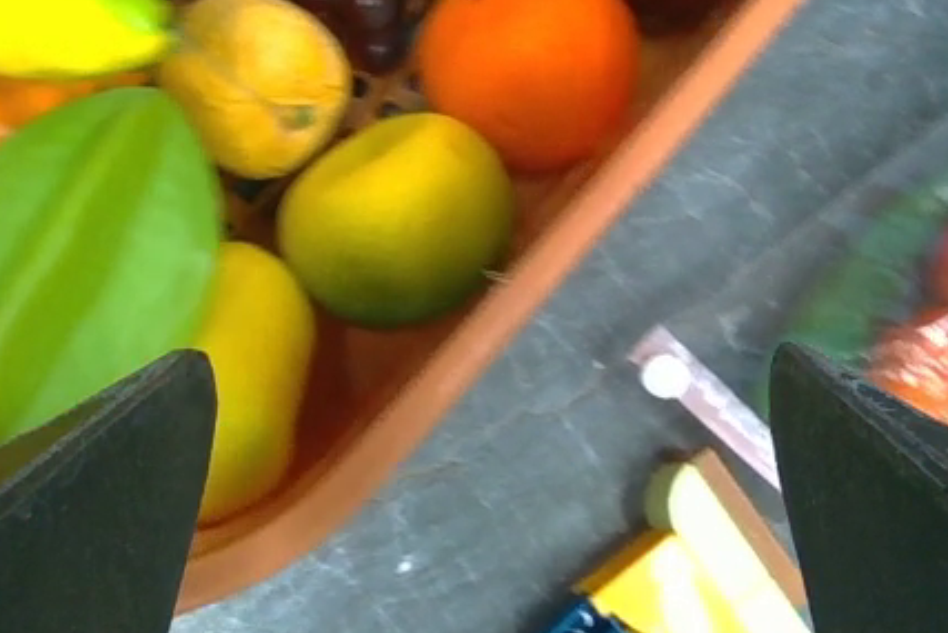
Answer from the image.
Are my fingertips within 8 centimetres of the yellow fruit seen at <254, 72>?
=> No.
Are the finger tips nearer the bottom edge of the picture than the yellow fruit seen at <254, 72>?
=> Yes.
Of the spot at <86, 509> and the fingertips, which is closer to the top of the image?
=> The fingertips.
